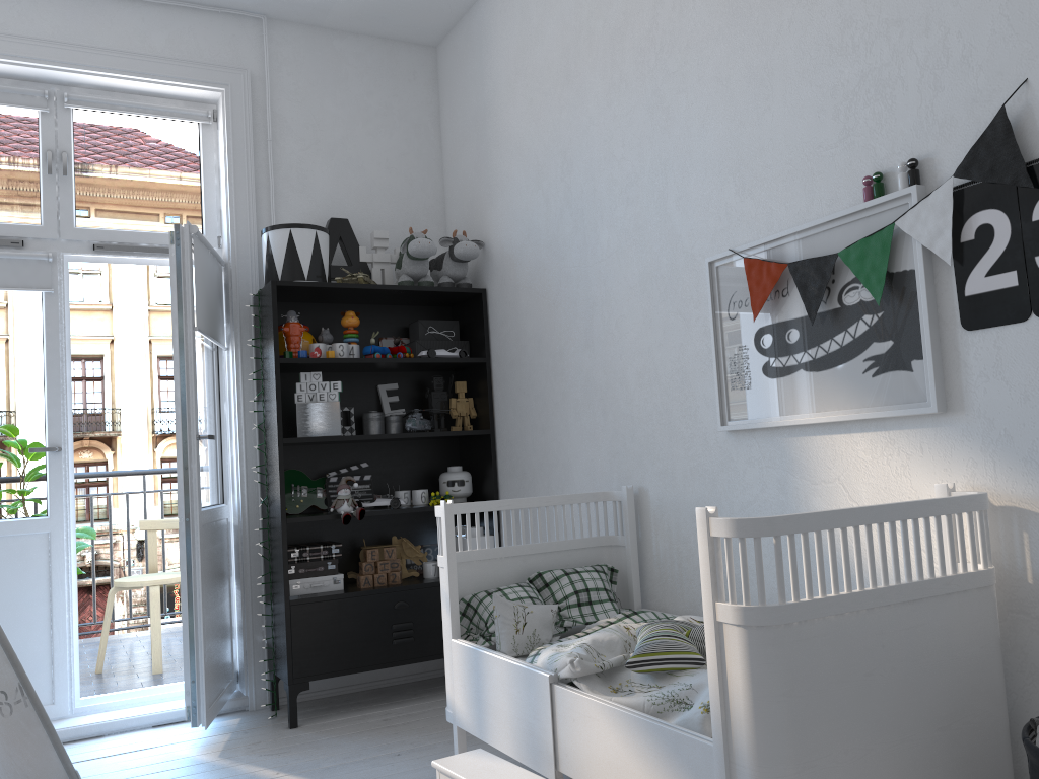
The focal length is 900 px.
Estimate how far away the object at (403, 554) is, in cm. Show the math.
Edges: (348, 575), (426, 554)
Real span: about 34.0 cm
Span in the image = sqrt((426 - 348)^2 + (575 - 554)^2) = 81 px
Distance from the camera = focal length * real span / span in the image = 900 * 34.0 / 81 = 377.8 cm
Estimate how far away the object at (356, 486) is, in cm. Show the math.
Edges: (326, 490), (371, 481)
Real span: about 19.4 cm
Span in the image = sqrt((371 - 326)^2 + (490 - 481)^2) = 46 px
Distance from the camera = focal length * real span / span in the image = 900 * 19.4 / 46 = 379.6 cm
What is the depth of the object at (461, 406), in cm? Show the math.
Edges: (461, 381), (463, 430)
Real span: about 21.5 cm
Span in the image = sqrt((463 - 461)^2 + (430 - 381)^2) = 49 px
Distance from the camera = focal length * real span / span in the image = 900 * 21.5 / 49 = 394.9 cm
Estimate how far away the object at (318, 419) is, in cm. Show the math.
Edges: (296, 419), (340, 419)
Real span: about 17.6 cm
Span in the image = 340 - 296 = 44 px
Distance from the camera = focal length * real span / span in the image = 900 * 17.6 / 44 = 360.0 cm
